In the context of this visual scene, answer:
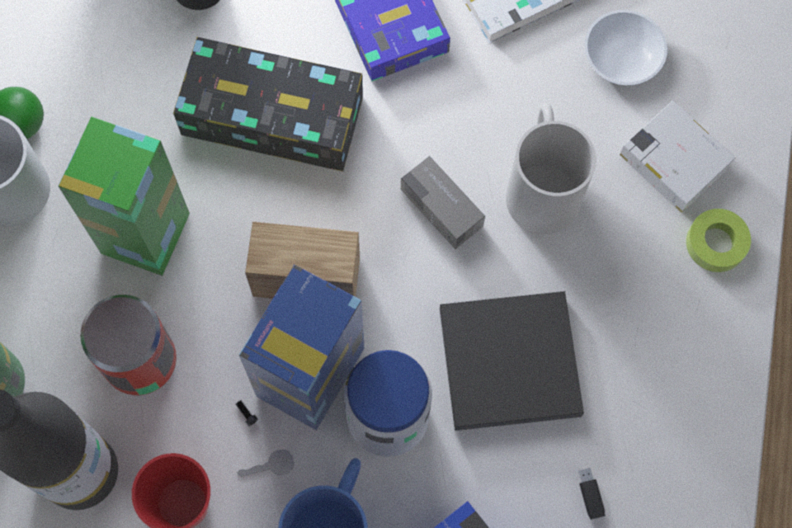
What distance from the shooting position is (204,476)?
4.126ft

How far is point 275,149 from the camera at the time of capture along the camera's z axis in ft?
4.632

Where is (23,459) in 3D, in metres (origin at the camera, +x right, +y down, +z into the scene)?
(-0.304, 0.160, 1.118)

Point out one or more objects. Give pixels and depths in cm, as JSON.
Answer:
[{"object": "bottle", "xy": [54, 450], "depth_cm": 113.0}, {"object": "box", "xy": [304, 346], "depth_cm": 119.1}]

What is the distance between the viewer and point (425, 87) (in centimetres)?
145.7

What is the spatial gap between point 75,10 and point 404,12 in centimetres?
35.7

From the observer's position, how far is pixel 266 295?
54.16 inches

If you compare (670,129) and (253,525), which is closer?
(253,525)

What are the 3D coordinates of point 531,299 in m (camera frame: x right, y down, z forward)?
(0.135, 0.035, 1.366)

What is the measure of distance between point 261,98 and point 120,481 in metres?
0.405

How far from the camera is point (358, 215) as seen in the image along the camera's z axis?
141.2cm

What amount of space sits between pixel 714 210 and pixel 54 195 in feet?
2.225

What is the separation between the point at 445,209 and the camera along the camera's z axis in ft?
4.526

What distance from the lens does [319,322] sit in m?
1.198

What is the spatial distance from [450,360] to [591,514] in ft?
0.656

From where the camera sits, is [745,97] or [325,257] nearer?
[325,257]

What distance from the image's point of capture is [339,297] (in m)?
1.205
